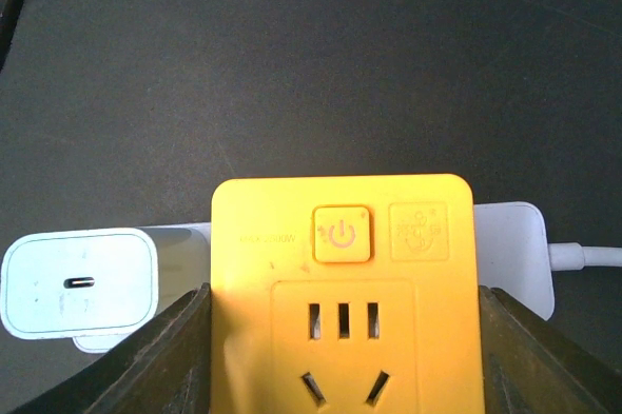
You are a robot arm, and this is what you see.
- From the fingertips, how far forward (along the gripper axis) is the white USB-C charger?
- 1.0 centimeters
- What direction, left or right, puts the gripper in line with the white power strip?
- right
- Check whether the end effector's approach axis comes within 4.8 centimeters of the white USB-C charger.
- no
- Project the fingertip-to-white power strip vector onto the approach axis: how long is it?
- 5.1 centimeters
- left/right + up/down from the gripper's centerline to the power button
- left by 0.1 centimeters / up by 1.9 centimeters
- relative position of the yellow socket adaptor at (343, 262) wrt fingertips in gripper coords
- left by 0.1 centimeters / up by 1.3 centimeters / forward by 0.1 centimeters
